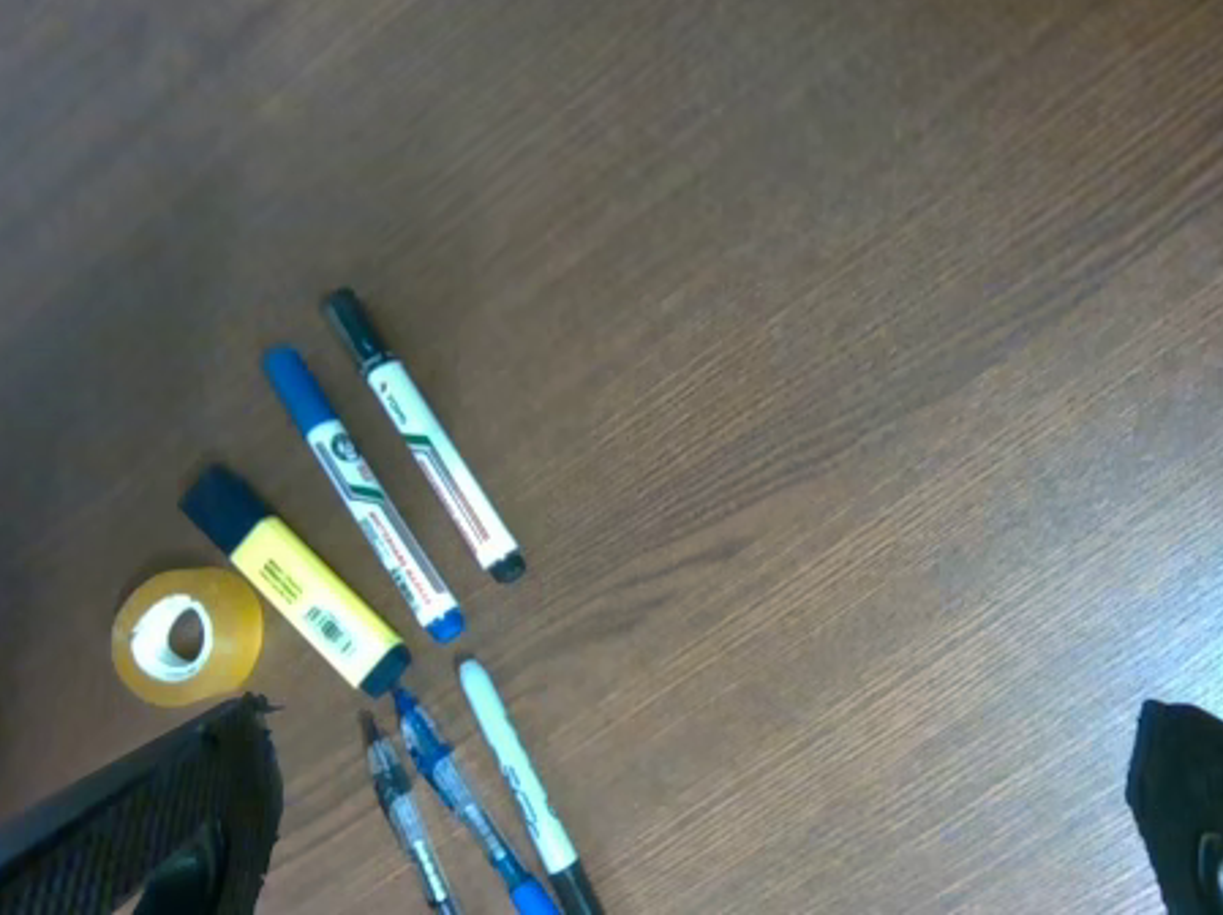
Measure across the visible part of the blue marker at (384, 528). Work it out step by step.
Real size ≈ 14.2 cm
Edge pixels: (270, 350), (453, 637)
Size in the image = √((453 − 270)² + (637 − 350)²) = 340 px
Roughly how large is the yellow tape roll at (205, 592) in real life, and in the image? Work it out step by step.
Real size ≈ 5.8 cm
Edge pixels: (113, 638), (260, 638)
Size in the image = 260 − 113 = 147 px
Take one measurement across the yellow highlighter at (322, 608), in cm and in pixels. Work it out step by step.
Real size ≈ 11.7 cm
Edge pixels: (196, 482), (396, 682)
Size in the image = √((396 − 196)² + (682 − 482)²) = 283 px
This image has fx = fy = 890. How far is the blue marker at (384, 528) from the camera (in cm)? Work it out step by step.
Depth = focal length × real size ÷ size in the image = 890 × 14.2 ÷ 340 = 37.2 cm
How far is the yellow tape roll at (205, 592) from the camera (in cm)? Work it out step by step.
Depth = focal length × real size ÷ size in the image = 890 × 5.8 ÷ 147 = 35.1 cm
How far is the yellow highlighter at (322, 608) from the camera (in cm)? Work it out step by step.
Depth = focal length × real size ÷ size in the image = 890 × 11.7 ÷ 283 = 36.8 cm
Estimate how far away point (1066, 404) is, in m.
0.330
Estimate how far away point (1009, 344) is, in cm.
33.5
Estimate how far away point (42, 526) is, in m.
0.389
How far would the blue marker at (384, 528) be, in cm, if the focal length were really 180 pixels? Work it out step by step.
Depth = focal length × real size ÷ size in the image = 180 × 14.2 ÷ 340 = 7.5 cm
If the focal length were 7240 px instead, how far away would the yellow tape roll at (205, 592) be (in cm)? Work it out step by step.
Depth = focal length × real size ÷ size in the image = 7240 × 5.8 ÷ 147 = 285.7 cm
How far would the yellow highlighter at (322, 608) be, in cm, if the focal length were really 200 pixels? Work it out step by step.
Depth = focal length × real size ÷ size in the image = 200 × 11.7 ÷ 283 = 8.3 cm
